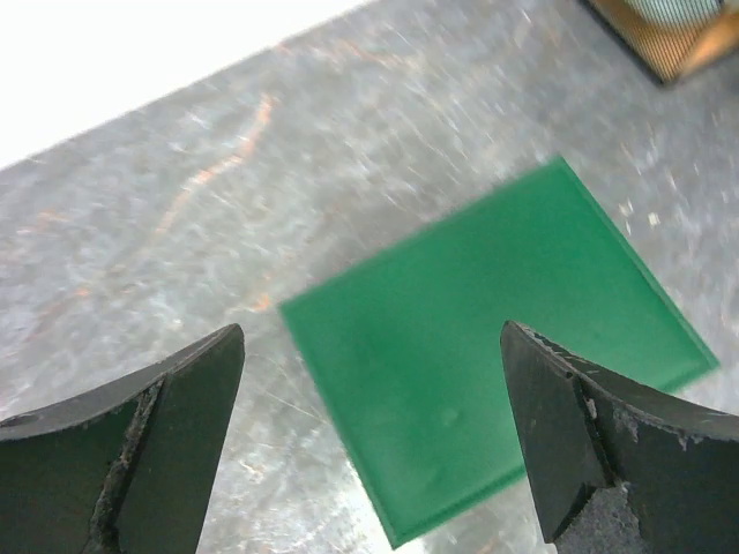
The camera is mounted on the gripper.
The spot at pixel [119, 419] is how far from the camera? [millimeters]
78 millimeters
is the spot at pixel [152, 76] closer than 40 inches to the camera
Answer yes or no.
Yes
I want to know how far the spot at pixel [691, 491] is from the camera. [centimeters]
6.1 centimeters
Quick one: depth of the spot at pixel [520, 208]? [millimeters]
312 millimeters
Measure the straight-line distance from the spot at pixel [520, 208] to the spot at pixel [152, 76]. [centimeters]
41.7 centimeters
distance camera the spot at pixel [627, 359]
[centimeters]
27.6 centimeters
